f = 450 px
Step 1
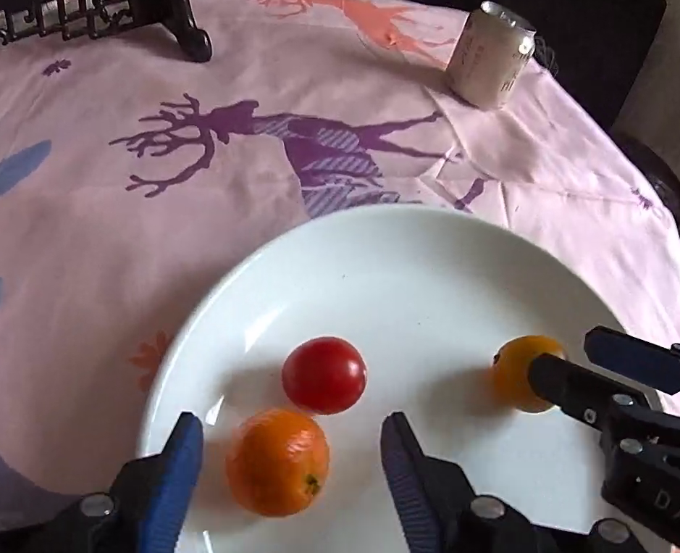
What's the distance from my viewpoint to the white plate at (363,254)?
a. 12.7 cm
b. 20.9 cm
b
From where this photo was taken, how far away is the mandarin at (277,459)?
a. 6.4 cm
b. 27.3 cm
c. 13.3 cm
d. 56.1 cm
c
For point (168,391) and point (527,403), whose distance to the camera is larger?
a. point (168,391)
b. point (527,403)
b
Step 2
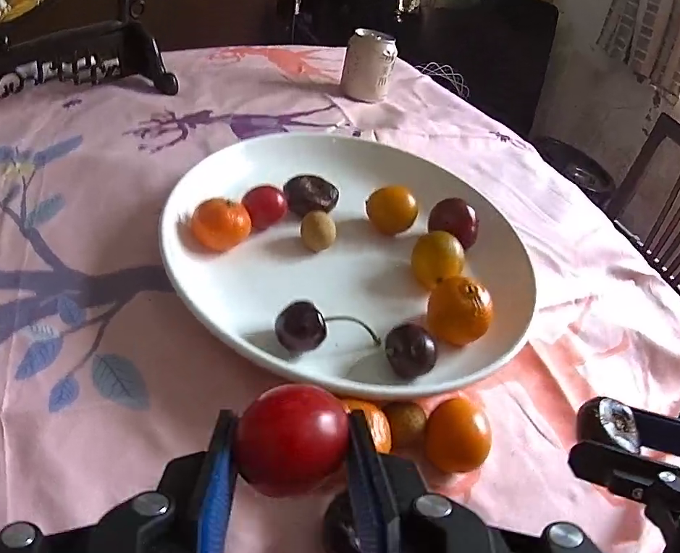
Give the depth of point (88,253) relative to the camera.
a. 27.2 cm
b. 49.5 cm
a
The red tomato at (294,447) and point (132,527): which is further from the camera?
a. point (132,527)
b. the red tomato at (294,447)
b
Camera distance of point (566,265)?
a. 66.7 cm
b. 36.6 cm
b
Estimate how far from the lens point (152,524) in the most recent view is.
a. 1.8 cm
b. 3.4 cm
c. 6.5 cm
c
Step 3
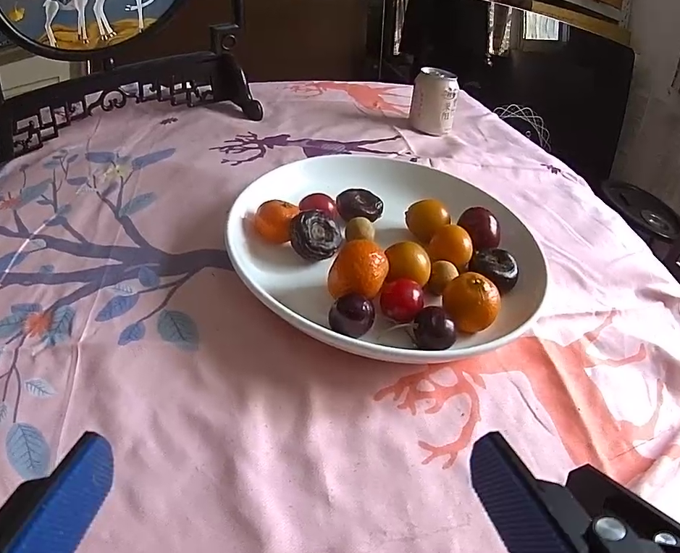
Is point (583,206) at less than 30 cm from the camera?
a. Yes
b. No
b
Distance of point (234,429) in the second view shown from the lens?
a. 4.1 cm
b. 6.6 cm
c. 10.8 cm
c
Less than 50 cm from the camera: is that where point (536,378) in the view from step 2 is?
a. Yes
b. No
a
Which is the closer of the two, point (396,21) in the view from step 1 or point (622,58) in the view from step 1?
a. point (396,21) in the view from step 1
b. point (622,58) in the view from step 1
a
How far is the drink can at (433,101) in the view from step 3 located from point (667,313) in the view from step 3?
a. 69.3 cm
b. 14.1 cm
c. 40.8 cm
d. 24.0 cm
c
